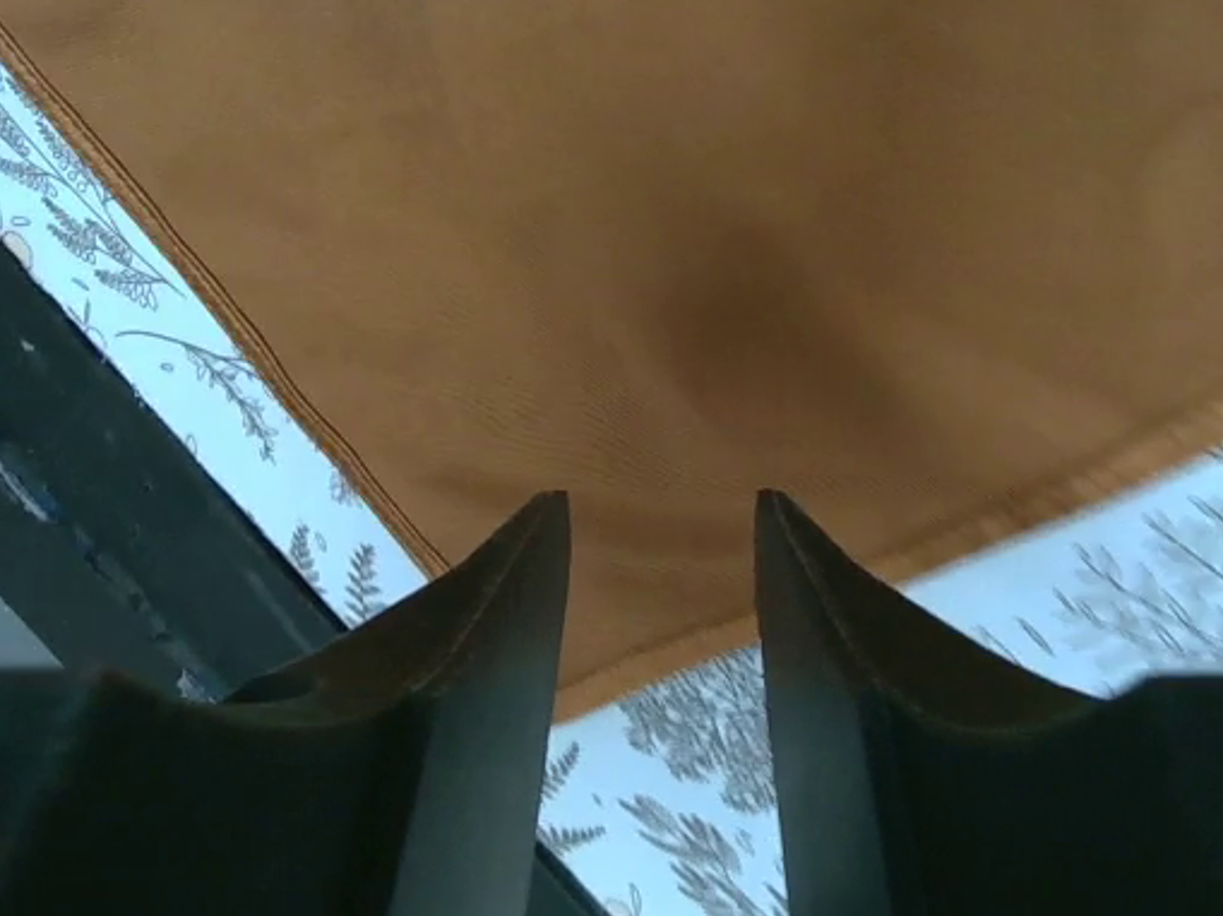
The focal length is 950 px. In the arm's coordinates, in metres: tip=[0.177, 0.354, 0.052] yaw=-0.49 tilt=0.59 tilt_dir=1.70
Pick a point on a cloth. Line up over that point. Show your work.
Cloth: pixel (921, 164)
Spot straight below the gripper: (735, 418)
Offset right in the image: about 0.031 m
Offset up in the image: about 0.050 m
Image right, in the arm's axes = (cos(yaw), sin(yaw)) = (cos(-0.49), sin(-0.49)) = (0.882, -0.471)
Image up, in the arm's axes = (-sin(yaw), cos(yaw)) = (0.471, 0.882)
Move = offset right * image right + offset up * image up = 0.031 * (0.882, -0.471) + 0.050 * (0.471, 0.882) = (0.051, 0.029) m
New position = tip + move = (0.177, 0.354) + (0.051, 0.029) = (0.228, 0.383) m
Length of the move = sqrt(0.051^2 + 0.029^2) = 0.059 m
Lined up to begin with (within 0.02 m)? 0.059 >= 0.02, so no
